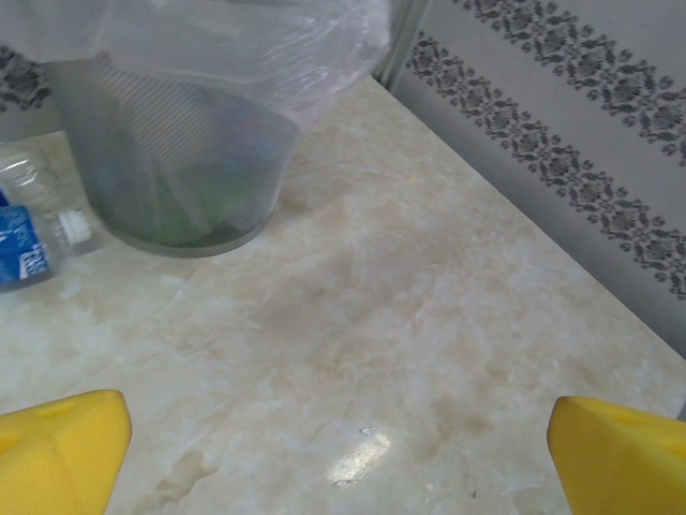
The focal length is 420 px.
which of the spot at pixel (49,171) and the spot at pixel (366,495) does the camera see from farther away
the spot at pixel (49,171)
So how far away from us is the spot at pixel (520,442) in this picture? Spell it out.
forty-three centimetres
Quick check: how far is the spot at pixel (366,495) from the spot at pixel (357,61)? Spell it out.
thirty-six centimetres
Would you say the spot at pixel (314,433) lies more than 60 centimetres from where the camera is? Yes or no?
no
